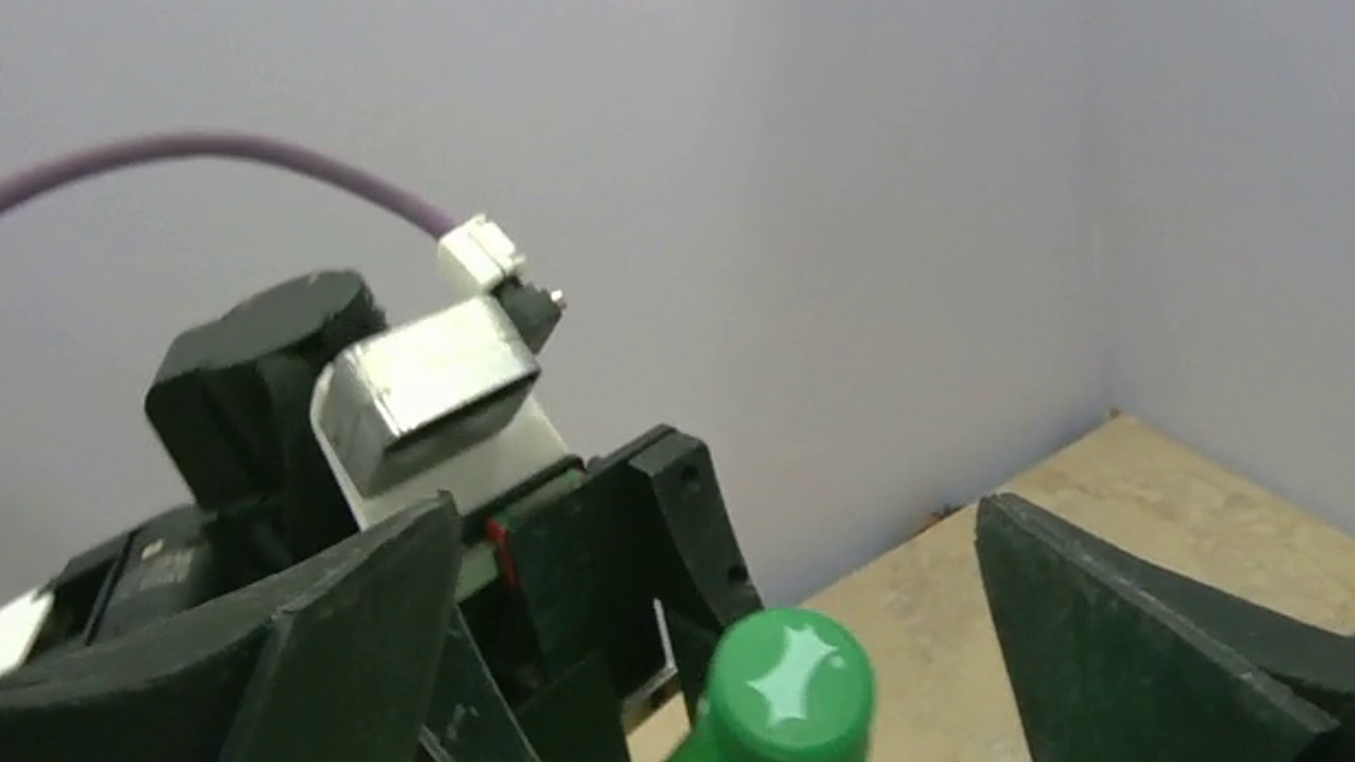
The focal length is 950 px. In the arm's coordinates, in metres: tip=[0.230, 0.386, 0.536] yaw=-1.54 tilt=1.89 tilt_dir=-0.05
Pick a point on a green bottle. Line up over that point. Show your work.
Green bottle: pixel (776, 745)
Going straight down, the gripper lands at: (769, 697)
Gap right in the picture ≈ 0.000 m
Gap up in the picture ≈ -0.007 m
Picture right, in the arm's axes = (cos(yaw), sin(yaw)) = (cos(-1.54), sin(-1.54)) = (0.031, -1.000)
Picture up, in the arm's axes = (-sin(yaw), cos(yaw)) = (1.000, 0.031)
Move = gap right × picture right + gap up × picture up = 0.000 × (0.031, -1.000) + (-0.007) × (1.000, 0.031) = (-0.007, 0.000) m
New position = tip + move = (0.230, 0.386) + (-0.007, 0.000) = (0.223, 0.386) m
Length of the move = √((-0.007)² + 0.000²) = 0.007 m
Lined up to begin with (within 0.02 m)? 0.007 < 0.02, so yes
